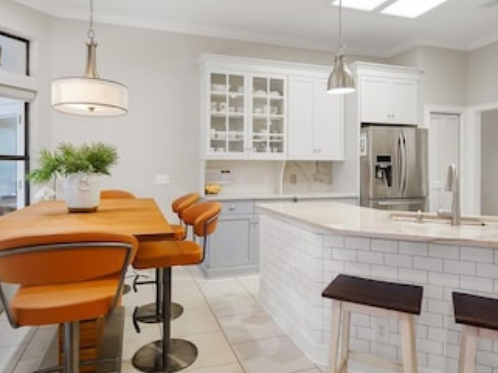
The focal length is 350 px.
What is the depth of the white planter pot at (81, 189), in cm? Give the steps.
Endpoints: (81, 172), (81, 211)
True span ≈ 27.3 cm
Span in pixels = 211 - 172 = 39 px
Depth = focal length × true span / span in pixels = 350 × 27.3 / 39 = 245.0 cm
